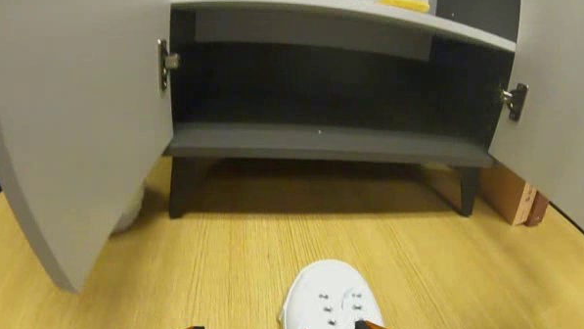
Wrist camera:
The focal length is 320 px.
[request] Could you estimate how far the wooden floor at pixel x=240, y=244 is from the camera? Use inches.
[reply] The camera is 14.7 in from the wooden floor at pixel x=240, y=244.
[request] Tell me the depth offset from the surface at x=286, y=254 to the surface at x=388, y=164. Use inches.
[reply] About 9.6 in further away.
[request] What's the camera depth reading for the surface at x=452, y=246? Use inches.
[reply] Approximately 15.3 in.
[request] From the camera's point of view, which is nearer: the surface at x=536, y=191 or the surface at x=159, y=250?
[reply] That would be the surface at x=159, y=250.
[request] Please compute the straight-line distance between the wooden floor at pixel x=240, y=244 and the surface at x=267, y=257. Use inches.
[reply] Approximately 1.6 in.
[request] The surface at x=376, y=211 vs the surface at x=267, y=257, which is nearer the lens?
[reply] The surface at x=267, y=257 sits closer.
